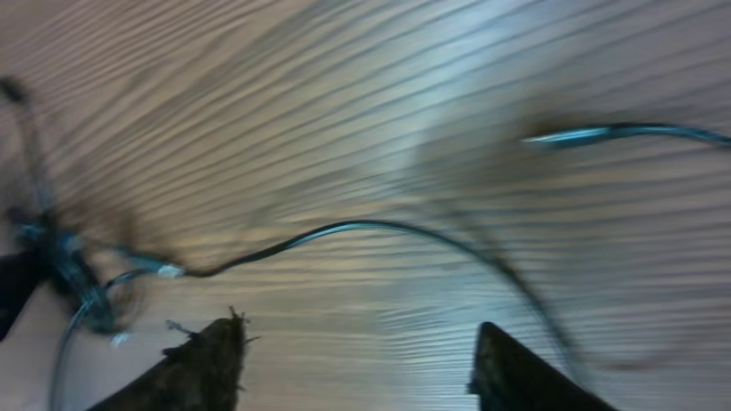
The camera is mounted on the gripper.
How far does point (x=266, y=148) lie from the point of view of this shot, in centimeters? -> 23.5 cm.
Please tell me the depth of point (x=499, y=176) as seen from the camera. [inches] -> 7.6 in.
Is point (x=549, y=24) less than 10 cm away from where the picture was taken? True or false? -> False.
